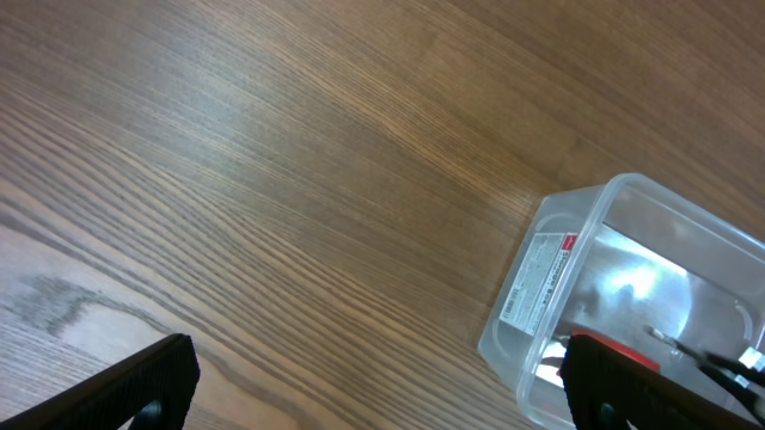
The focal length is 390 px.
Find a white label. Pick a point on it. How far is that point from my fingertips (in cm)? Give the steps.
Where the fingertips would meet: pixel (378, 353), depth ≈ 9.5 cm
White label: pixel (548, 251), depth ≈ 29.9 cm
Forward = object depth − fingertip depth = 29.9 − 9.5 = 20.4 cm
Right of the fingertips ≈ 12.9 cm
Down from the fingertips ≈ -0.6 cm
Straight-line distance = √(forward² + right² + down²) = √(20.4² + 12.9² + (-0.6)²) = 24.1 cm
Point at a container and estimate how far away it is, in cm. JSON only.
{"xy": [630, 262], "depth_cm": 37.4}
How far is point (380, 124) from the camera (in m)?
0.332
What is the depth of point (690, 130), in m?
0.385
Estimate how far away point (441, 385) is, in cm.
34.4
